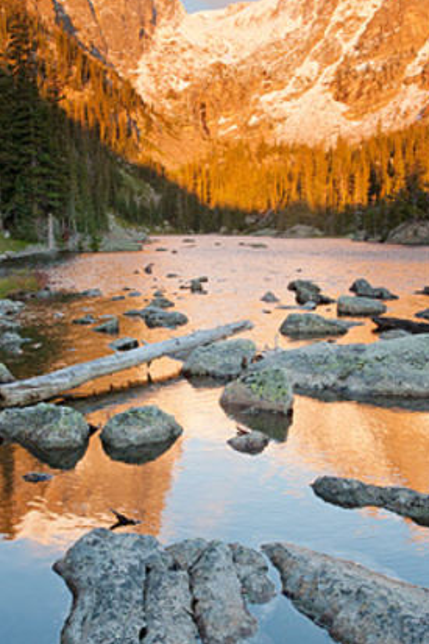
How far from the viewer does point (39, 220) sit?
66177 mm

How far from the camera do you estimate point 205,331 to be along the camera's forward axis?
1956 centimetres

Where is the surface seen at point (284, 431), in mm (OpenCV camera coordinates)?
(1402, 2214, 11946)

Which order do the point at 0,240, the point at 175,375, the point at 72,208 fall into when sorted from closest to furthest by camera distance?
the point at 175,375 → the point at 0,240 → the point at 72,208

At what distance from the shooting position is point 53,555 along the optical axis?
274 inches

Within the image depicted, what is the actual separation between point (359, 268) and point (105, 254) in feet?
105

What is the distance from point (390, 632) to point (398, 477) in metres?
4.59

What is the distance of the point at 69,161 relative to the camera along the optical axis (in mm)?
74699

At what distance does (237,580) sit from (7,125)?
61242mm

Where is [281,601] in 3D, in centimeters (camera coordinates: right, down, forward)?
(68, 286, 594)

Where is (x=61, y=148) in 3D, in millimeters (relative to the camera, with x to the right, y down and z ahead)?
(-17766, -19794, 71615)

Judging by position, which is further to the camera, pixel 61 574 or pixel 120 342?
pixel 120 342

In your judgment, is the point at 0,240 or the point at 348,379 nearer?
the point at 348,379

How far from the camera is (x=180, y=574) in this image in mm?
5961

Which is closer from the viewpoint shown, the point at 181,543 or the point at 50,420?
the point at 181,543

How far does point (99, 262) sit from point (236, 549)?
5249cm

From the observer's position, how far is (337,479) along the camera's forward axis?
8.76m

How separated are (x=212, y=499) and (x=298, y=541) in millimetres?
1708

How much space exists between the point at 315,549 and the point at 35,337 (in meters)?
15.7

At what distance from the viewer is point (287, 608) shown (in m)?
5.79

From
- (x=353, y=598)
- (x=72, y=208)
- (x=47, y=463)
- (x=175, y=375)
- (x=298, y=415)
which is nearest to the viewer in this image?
(x=353, y=598)

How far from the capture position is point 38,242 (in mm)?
62766

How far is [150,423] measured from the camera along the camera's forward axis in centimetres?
1109
